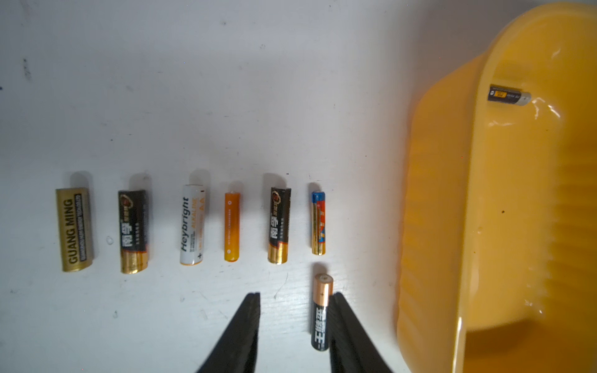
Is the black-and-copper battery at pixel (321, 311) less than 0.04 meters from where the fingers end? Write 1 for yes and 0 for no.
0
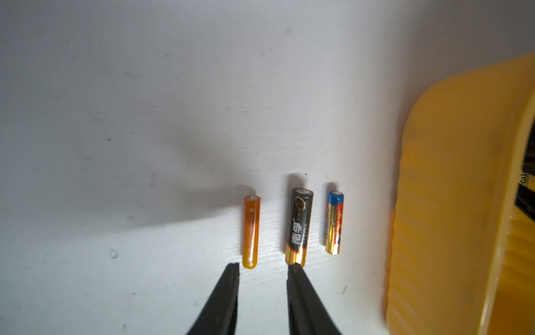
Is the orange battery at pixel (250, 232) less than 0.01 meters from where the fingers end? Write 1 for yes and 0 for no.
0
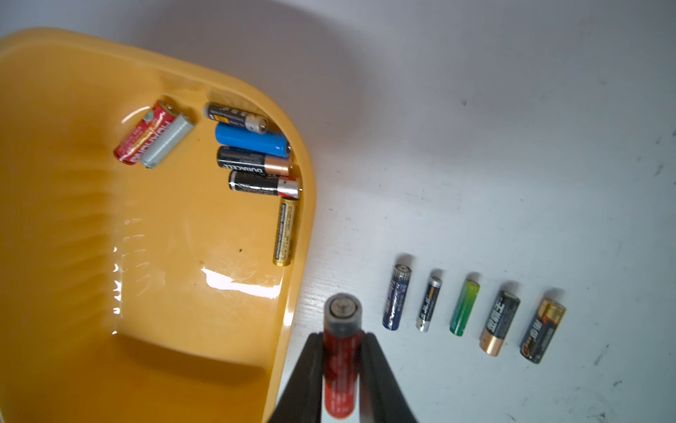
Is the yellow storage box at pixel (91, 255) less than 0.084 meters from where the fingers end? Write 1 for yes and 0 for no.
0
